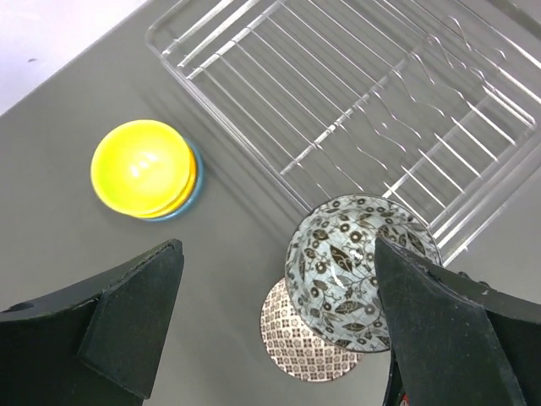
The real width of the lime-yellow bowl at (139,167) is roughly eleven centimetres.
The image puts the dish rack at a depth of forty-five centimetres.
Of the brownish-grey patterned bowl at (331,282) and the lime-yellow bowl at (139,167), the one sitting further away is the lime-yellow bowl.
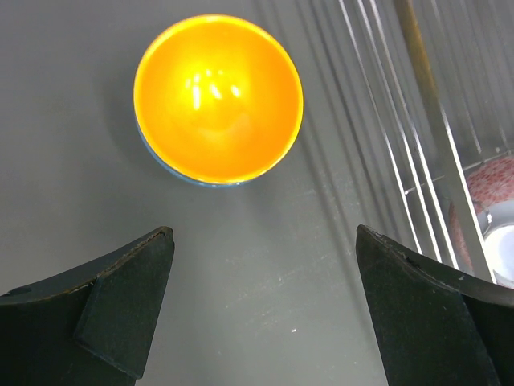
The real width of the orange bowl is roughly eleven centimetres.
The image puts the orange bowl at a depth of twenty-five centimetres.
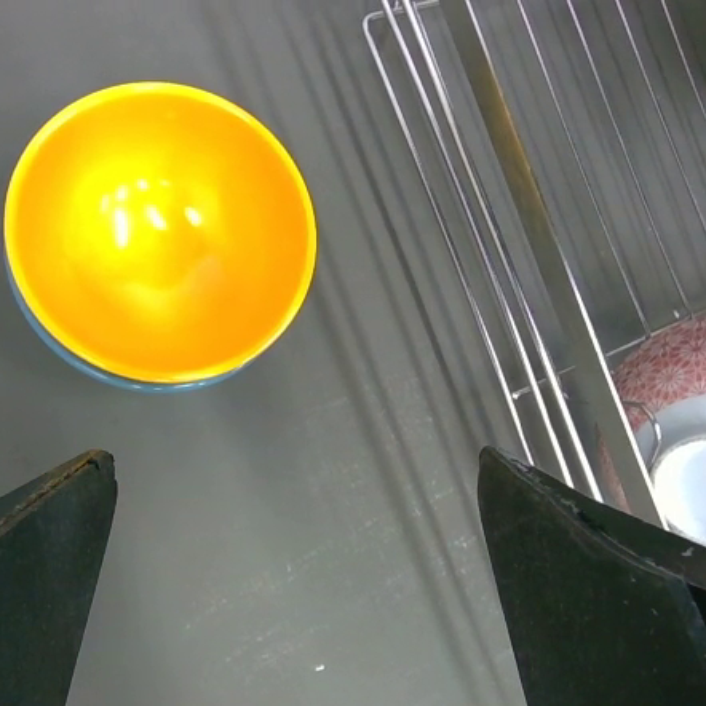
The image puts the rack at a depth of thirty-five centimetres.
